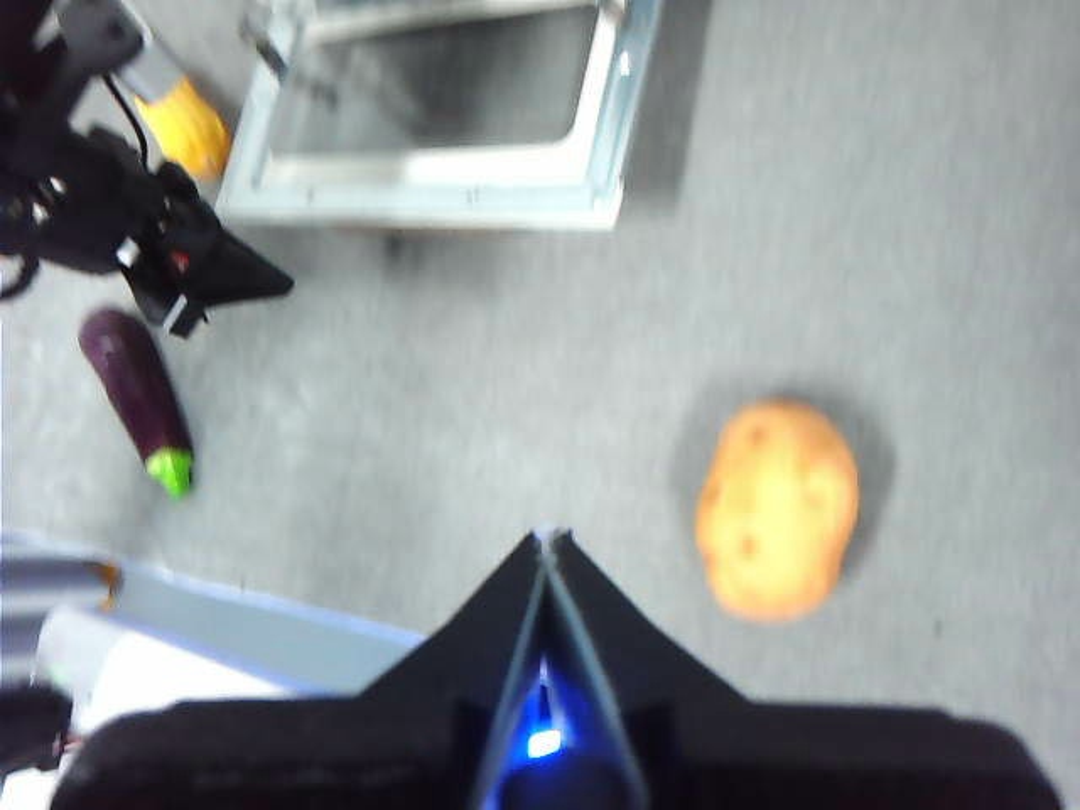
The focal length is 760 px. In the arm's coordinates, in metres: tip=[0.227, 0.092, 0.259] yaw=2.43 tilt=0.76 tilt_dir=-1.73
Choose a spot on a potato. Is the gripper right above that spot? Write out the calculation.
Potato: at (780, 505)
Where the gripper would land: (773, 584)
Gap right in the picture: about 0.006 m
Gap up in the picture: about 0.031 m
Picture right, in the arm's axes = (cos(yaw), sin(yaw)) = (cos(2.43), sin(2.43)) = (-0.757, 0.653)
Picture up, in the arm's axes = (-sin(yaw), cos(yaw)) = (-0.653, -0.757)
Move = gap right * picture right + gap up * picture up = 0.006 * (-0.757, 0.653) + 0.031 * (-0.653, -0.757) = (-0.025, -0.020) m
Goal = tip + move = (0.227, 0.092) + (-0.025, -0.020) = (0.202, 0.072) m
Distance to move = sqrt((-0.025)^2 + (-0.020)^2) = 0.032 m
Lined up (within 0.02 m)? 0.032 >= 0.02, so no
